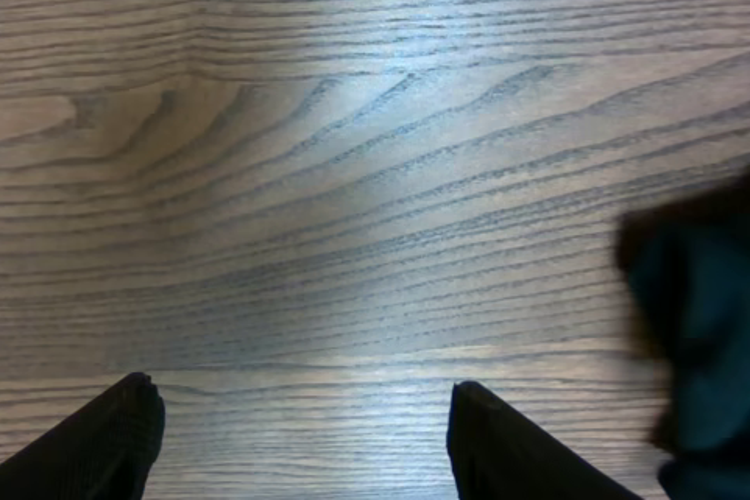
Give the distance from the end effector fingertips to the dark cloth at pixel (714, 268). About 200 millimeters.
